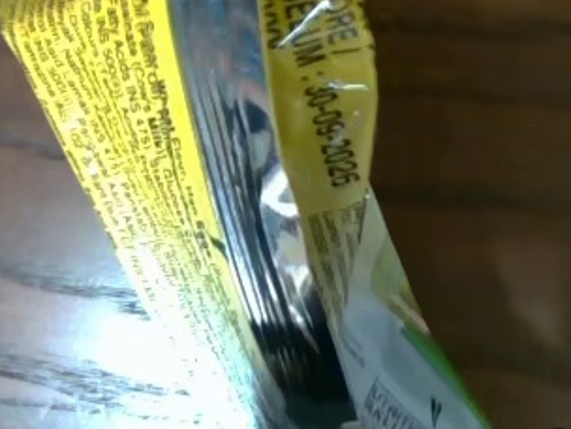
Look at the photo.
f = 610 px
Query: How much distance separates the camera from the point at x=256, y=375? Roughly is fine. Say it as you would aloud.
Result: three inches
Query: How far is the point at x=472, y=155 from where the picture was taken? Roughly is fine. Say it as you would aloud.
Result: four inches
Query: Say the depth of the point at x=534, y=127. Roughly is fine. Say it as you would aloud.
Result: four inches
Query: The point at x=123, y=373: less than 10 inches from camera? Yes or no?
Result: yes
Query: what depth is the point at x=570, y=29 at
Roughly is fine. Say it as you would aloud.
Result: four inches
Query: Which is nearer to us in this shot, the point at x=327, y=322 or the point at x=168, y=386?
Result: the point at x=327, y=322
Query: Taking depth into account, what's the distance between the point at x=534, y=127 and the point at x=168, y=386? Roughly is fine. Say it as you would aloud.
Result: three inches
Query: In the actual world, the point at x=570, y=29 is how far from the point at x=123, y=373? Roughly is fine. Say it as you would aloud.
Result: four inches
